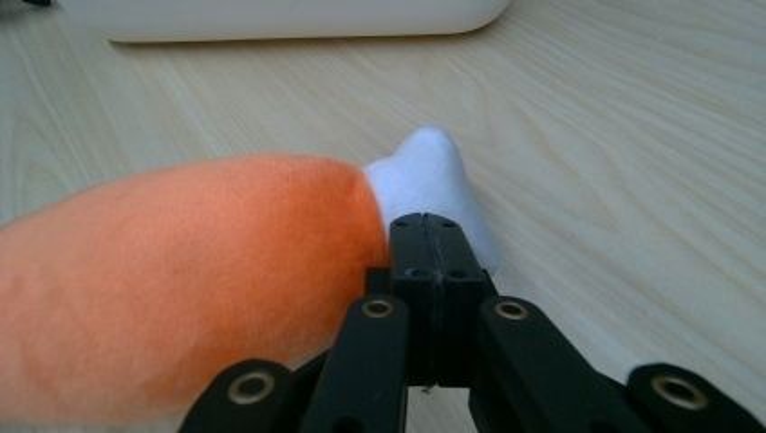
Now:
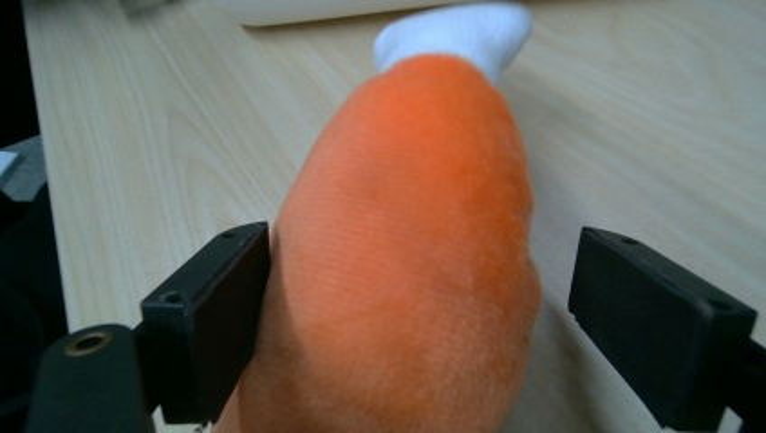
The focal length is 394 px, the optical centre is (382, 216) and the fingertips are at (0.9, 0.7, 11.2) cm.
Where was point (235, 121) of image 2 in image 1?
[85, 130]
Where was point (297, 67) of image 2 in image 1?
[155, 83]
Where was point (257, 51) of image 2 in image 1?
[120, 65]
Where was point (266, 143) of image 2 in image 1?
[112, 151]
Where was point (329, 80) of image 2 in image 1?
[183, 97]
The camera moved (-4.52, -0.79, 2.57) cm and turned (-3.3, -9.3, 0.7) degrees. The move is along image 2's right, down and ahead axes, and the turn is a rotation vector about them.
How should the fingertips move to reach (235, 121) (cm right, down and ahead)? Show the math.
Same point in image 1: (85, 130)
Lens distortion: small
Corrected for the turn = (85, 130) rotated by (3.3, 9.3, -0.7) degrees = (171, 119)
Disparity in x = 171 − 235 = -64 px
Pixels from centre = 171 − 382 = -211 px
Depth = (focal length × move right − pixels from centre × move ahead) / disparity = (394 × (-4.52) − (-211) × 2.57) / (-64) = (-1780.88 − (-542.27)) / (-64) = -1238.61 / (-64) = 19.4 cm
Right of the camera = (x − centre x) × depth / focal length = (235 − 382) × 19.4 / 394 = -7.2 cm
Down from the camera = (y − centre y) × depth / focal length = (121 − 216) × 19.4 / 394 = -4.7 cm
From the fingertips = (right, down, depth) − fingertips = (-7.2, -4.7, 19.4) − (0.9, 0.7, 11.2) = (-8.1, -5.4, 8.2) cm
Between the fingers? no
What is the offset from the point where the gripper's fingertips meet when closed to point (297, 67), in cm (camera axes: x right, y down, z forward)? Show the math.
Same point in image 1: (155, 83)
Lens distortion: small
Corrected for the turn = (155, 83) rotated by (3.3, 9.3, -0.7) degrees = (228, 71)
Disparity in x = 228 − 297 = -69 px
Pixels from centre = 228 − 382 = -154 px
Depth = (focal length × move right − pixels from centre × move ahead) / disparity = (394 × (-4.52) − (-154) × 2.57) / (-69) = (-1780.88 − (-395.78)) / (-69) = -1385.1 / (-69) = 20.1 cm
Right of the camera = (x − centre x) × depth / focal length = (297 − 382) × 20.1 / 394 = -4.3 cm
Down from the camera = (y − centre y) × depth / focal length = (67 − 216) × 20.1 / 394 = -7.6 cm
From the fingertips = (right, down, depth) − fingertips = (-4.3, -7.6, 20.1) − (0.9, 0.7, 11.2) = (-5.2, -8.3, 8.9) cm
Between the fingers? no
